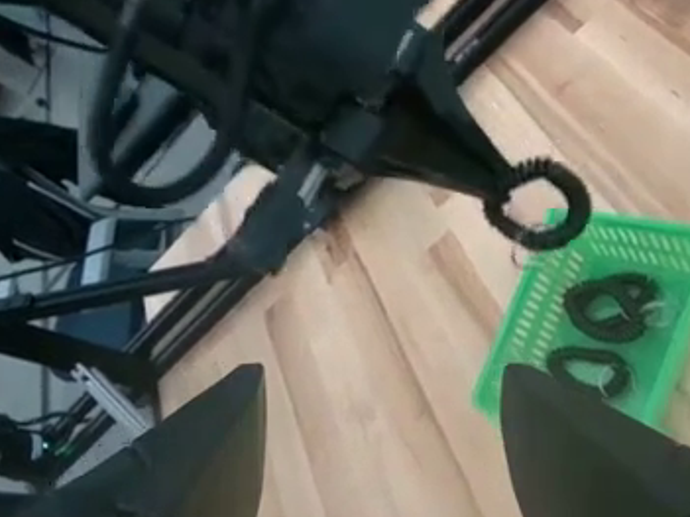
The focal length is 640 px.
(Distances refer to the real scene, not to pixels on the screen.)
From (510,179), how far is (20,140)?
1619mm

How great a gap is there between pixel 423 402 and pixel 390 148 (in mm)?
316

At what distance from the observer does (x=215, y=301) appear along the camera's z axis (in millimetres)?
765

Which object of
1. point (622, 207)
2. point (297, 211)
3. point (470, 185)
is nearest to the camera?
point (297, 211)

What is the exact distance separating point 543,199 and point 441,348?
150 mm

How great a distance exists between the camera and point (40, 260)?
79.12 inches

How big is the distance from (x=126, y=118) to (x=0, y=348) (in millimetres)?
463

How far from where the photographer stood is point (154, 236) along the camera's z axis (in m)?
1.78

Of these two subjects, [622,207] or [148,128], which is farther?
[148,128]

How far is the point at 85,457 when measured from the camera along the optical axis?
2.876 ft

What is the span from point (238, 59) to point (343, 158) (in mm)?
57

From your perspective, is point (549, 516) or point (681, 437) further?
point (681, 437)

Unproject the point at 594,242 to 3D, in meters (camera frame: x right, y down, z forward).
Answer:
(0.177, -0.011, 0.457)

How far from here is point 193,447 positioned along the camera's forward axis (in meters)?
0.07

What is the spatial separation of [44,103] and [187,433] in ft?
16.67

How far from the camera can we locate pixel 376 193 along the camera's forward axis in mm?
664

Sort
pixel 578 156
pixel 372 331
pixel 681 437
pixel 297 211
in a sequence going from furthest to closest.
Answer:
pixel 372 331 → pixel 578 156 → pixel 681 437 → pixel 297 211

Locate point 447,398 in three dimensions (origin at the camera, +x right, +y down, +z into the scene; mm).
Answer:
(84, 115, 520)

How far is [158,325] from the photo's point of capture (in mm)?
820

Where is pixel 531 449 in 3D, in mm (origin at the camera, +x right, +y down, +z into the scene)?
(27, 28, 92)

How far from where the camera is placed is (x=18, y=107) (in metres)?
4.88

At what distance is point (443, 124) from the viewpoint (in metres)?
0.28

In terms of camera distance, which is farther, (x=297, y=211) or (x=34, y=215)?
(x=34, y=215)
